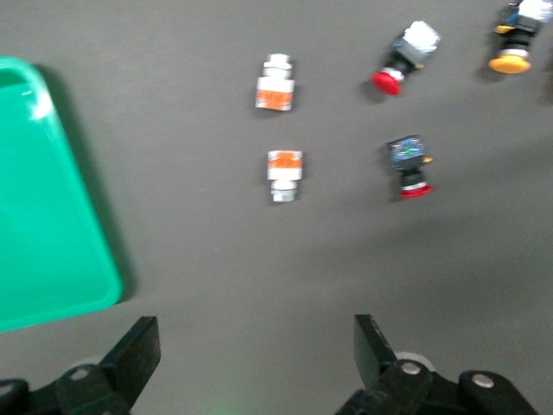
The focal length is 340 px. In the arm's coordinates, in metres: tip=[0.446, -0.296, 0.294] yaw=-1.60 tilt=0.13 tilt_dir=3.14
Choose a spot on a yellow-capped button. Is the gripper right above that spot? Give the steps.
Yellow-capped button: at (505, 64)
Spot straight below the gripper: (270, 207)
Error right in the image ~ 0.286 m
Error up in the image ~ 0.173 m
Image right, in the arm's axes = (cos(yaw), sin(yaw)) = (cos(-1.60), sin(-1.60)) = (-0.029, -1.000)
Image up, in the arm's axes = (-sin(yaw), cos(yaw)) = (1.000, -0.029)
Move = error right * image right + error up * image up = 0.286 * (-0.029, -1.000) + 0.173 * (1.000, -0.029) = (0.165, -0.291) m
New position = tip + move = (0.446, -0.296) + (0.165, -0.291) = (0.611, -0.587) m
Length of the move = sqrt(0.165**2 + (-0.291)**2) = 0.335 m
Lined up (within 0.02 m)? 0.335 >= 0.02, so no
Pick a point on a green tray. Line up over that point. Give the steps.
Green tray: at (58, 271)
Spot straight below the gripper: (270, 207)
Error right in the image ~ -0.308 m
Error up in the image ~ -0.086 m
Image right, in the arm's axes = (cos(yaw), sin(yaw)) = (cos(-1.60), sin(-1.60)) = (-0.029, -1.000)
Image up, in the arm's axes = (-sin(yaw), cos(yaw)) = (1.000, -0.029)
Move = error right * image right + error up * image up = -0.308 * (-0.029, -1.000) + (-0.086) * (1.000, -0.029) = (-0.077, 0.310) m
New position = tip + move = (0.446, -0.296) + (-0.077, 0.310) = (0.369, 0.014) m
Length of the move = sqrt((-0.077)**2 + 0.310**2) = 0.319 m
Lined up before moving (within 0.02 m)? 0.319 >= 0.02, so no
